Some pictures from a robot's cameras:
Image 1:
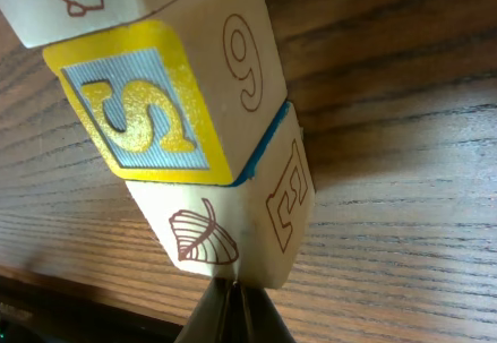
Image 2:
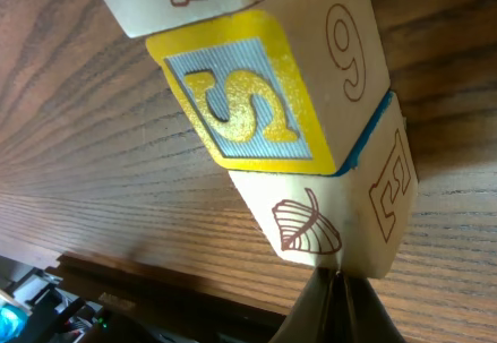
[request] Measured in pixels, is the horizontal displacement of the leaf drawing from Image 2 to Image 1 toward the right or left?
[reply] left
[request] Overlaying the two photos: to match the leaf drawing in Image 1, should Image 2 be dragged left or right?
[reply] left
